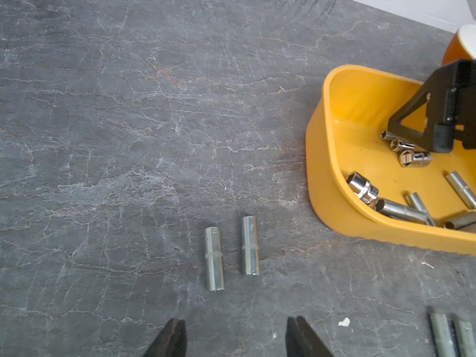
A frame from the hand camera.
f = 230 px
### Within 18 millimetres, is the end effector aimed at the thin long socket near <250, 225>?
No

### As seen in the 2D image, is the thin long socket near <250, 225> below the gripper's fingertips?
No.

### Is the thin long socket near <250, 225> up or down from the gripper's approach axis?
Move down.

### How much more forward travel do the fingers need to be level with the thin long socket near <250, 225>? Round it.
Still 11 centimetres.

